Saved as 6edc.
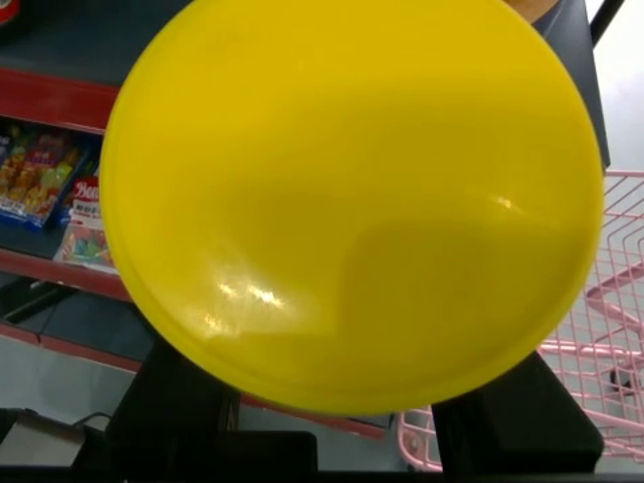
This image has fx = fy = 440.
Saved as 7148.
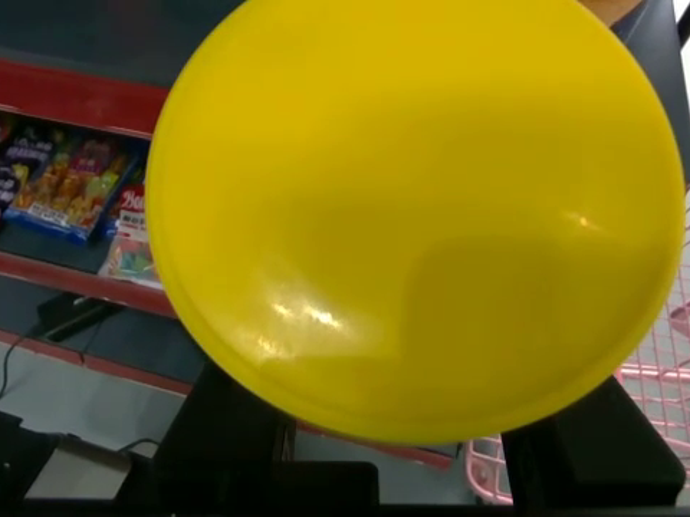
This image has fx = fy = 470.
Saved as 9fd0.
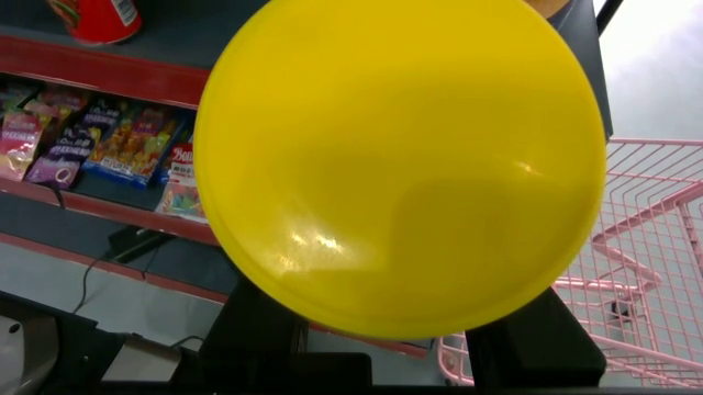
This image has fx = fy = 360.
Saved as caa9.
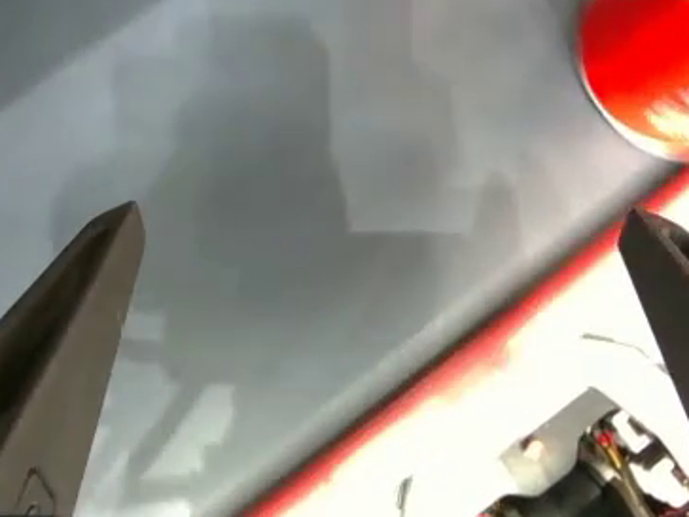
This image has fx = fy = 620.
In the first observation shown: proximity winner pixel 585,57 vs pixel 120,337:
Pixel 585,57.
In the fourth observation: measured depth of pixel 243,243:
19.1 cm.
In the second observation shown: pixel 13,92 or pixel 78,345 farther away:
Pixel 78,345.
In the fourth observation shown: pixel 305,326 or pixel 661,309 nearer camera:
Pixel 661,309.
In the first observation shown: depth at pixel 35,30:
36.6 cm.
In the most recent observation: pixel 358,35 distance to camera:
20.1 cm.
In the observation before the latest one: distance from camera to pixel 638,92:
164.9 cm.
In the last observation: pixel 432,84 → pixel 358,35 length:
2.9 cm.
